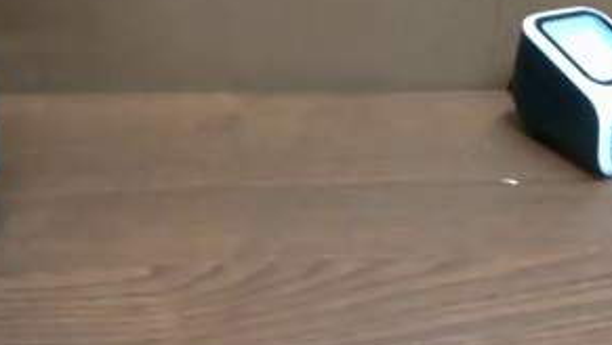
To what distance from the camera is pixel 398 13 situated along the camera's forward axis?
1.935 ft

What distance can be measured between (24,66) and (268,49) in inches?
8.34

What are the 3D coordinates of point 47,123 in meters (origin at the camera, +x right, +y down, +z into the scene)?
(-0.204, -0.039, 0.576)

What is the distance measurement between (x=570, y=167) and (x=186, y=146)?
288mm

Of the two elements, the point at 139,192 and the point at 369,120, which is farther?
the point at 369,120

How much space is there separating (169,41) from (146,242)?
246 millimetres

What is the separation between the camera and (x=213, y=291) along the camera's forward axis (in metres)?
0.383

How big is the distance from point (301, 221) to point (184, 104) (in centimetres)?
20.9

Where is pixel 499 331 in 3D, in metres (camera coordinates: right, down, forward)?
(0.100, 0.082, 0.342)

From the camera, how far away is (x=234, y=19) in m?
0.600

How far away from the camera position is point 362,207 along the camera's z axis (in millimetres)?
450

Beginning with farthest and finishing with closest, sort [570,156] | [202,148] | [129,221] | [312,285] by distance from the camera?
[202,148]
[570,156]
[129,221]
[312,285]

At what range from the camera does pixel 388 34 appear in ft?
1.964

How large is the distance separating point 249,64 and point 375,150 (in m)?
0.164

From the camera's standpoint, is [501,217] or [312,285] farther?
[501,217]

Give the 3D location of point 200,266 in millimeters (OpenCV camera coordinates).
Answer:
(-59, 54, 402)

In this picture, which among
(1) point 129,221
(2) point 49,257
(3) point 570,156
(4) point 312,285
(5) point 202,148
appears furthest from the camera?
(5) point 202,148

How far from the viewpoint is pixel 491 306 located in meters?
0.360

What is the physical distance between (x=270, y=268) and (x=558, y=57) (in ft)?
0.836

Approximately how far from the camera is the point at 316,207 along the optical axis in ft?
1.482

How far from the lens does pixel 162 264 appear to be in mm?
406

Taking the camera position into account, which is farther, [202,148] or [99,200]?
[202,148]

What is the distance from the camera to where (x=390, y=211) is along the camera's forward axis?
1.455 feet
